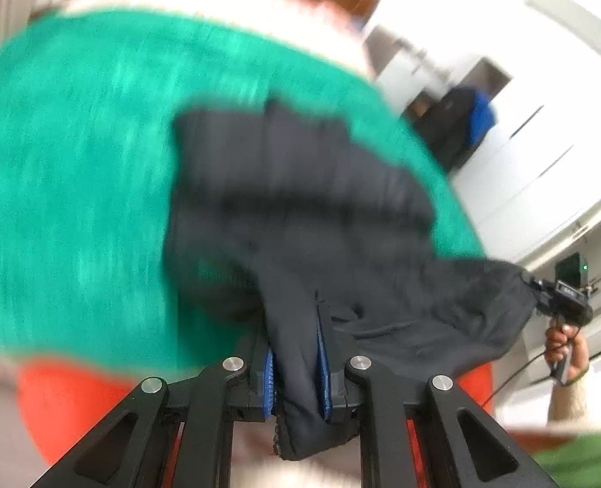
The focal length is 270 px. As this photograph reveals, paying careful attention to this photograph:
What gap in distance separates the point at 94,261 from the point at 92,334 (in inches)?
3.02

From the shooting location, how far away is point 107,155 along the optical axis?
0.28 m

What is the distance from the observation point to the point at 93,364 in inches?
6.67

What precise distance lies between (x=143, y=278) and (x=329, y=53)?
135.8cm

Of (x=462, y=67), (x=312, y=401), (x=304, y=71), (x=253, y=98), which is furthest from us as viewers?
(x=462, y=67)

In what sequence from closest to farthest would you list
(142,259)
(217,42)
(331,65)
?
(142,259), (217,42), (331,65)

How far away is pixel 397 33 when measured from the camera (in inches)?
61.25

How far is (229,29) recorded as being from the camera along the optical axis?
746 millimetres

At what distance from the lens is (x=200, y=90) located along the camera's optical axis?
444 mm

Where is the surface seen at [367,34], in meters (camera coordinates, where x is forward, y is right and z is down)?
(1.556, 0.523, -1.601)

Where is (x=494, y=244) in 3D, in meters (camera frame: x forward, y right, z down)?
(1.784, 1.580, -0.003)

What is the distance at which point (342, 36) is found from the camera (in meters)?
1.30

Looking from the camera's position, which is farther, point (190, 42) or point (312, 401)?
point (190, 42)

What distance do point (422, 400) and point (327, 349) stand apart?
0.111ft

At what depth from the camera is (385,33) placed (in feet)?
4.71

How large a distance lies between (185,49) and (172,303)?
0.65 metres

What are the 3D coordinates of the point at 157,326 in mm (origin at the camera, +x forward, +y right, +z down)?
(222, -135, 78)

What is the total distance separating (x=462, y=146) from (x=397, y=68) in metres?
0.74

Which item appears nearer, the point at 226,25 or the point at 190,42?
the point at 190,42

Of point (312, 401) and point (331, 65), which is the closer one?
point (312, 401)

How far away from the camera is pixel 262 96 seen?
1.756 feet

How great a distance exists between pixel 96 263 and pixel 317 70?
0.93 meters

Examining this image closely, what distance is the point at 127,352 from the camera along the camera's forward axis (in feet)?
0.64
